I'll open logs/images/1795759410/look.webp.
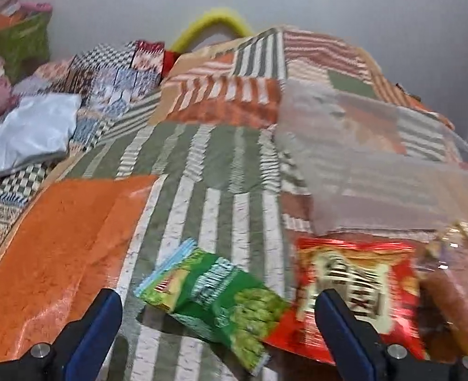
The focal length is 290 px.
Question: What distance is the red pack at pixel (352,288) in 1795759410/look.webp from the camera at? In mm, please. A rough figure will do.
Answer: 132 millimeters

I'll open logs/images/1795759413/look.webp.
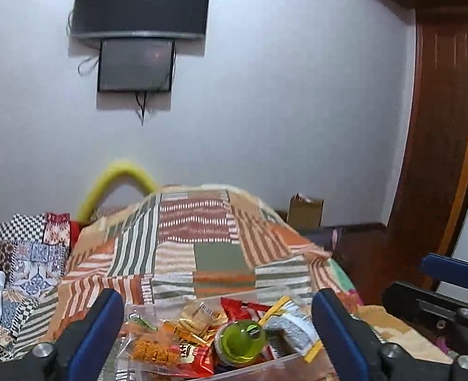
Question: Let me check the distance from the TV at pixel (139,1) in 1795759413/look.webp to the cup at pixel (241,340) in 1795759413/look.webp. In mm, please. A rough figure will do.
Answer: 1595 millimeters

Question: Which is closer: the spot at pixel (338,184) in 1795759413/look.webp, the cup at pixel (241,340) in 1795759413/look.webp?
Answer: The cup at pixel (241,340) in 1795759413/look.webp

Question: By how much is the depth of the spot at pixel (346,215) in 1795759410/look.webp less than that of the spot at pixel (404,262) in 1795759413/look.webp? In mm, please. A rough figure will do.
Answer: 1698 millimeters

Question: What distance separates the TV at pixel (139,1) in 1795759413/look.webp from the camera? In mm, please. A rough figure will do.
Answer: 1222 millimeters

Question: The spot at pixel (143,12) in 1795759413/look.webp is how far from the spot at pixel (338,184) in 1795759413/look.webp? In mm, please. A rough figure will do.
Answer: 1757 millimeters

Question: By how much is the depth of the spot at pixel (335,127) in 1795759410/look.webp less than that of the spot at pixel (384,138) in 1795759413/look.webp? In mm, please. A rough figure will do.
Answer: 1717 millimeters

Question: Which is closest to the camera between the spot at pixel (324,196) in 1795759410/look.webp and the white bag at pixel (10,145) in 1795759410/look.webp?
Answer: The spot at pixel (324,196) in 1795759410/look.webp

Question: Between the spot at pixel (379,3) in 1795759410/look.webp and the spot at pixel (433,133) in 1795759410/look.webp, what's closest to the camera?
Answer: The spot at pixel (433,133) in 1795759410/look.webp

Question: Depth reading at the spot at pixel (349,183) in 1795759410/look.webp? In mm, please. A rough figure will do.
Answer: 274 millimeters

